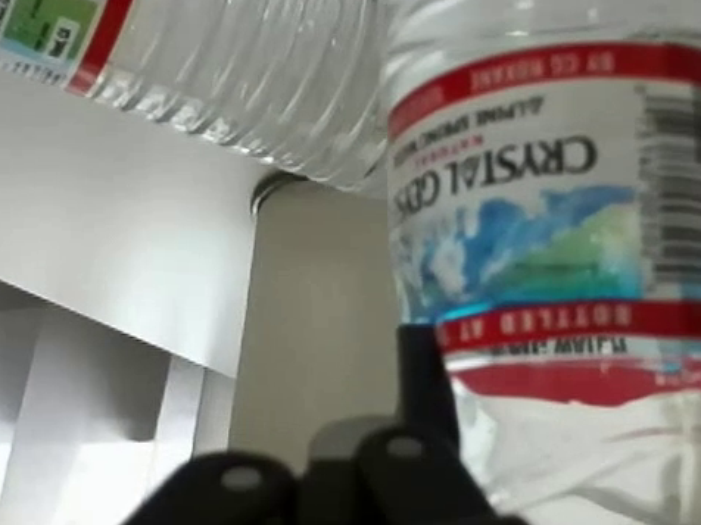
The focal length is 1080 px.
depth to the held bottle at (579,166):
6.1 in.
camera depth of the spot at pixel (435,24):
6.7 in.
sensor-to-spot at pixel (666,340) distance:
5.9 in.
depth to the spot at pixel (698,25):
6.3 in.
